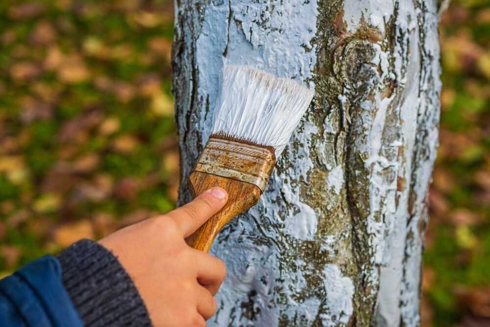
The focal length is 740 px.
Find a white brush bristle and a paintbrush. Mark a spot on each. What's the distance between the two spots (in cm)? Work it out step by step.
White brush bristle: pixel (259, 107), depth ≈ 60.1 cm
Paintbrush: pixel (244, 141), depth ≈ 58.8 cm
Gap in the image plane ≈ 3.1 cm
Depth gap = 60.1 - 58.8 = 1.3 cm
Distance = √(gap in the image plane² + depth gap²) = √(3.1² + 1.3²) = 3.4 cm
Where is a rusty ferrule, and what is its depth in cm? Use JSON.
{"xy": [237, 161], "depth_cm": 57.0}
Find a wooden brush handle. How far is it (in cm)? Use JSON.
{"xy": [228, 212], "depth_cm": 56.1}
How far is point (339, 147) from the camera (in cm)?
58.8
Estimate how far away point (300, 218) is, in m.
0.597
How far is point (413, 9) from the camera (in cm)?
59.4
